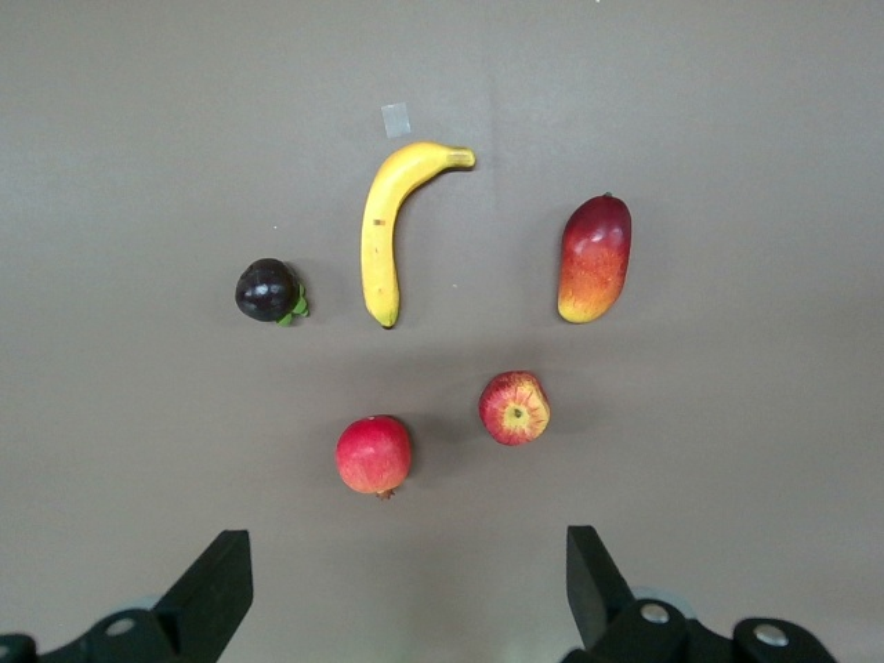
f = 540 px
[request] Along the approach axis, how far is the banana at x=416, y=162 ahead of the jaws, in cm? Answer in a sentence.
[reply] Ignoring sideways offset, the banana at x=416, y=162 is ahead of the fingertips along the gripper's pointing direction by 35.4 centimetres.
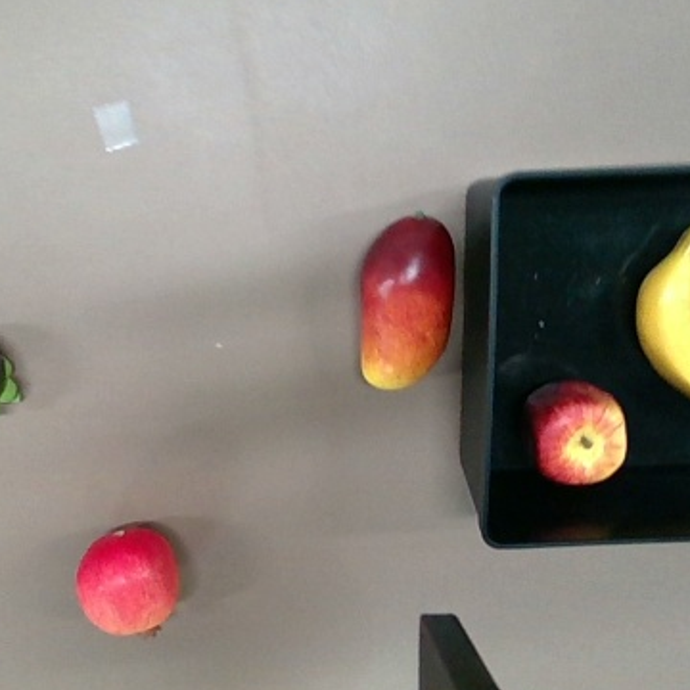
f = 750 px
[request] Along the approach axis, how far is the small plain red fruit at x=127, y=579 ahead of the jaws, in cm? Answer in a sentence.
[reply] Ignoring sideways offset, the small plain red fruit at x=127, y=579 is ahead of the fingertips along the gripper's pointing direction by 36.4 centimetres.
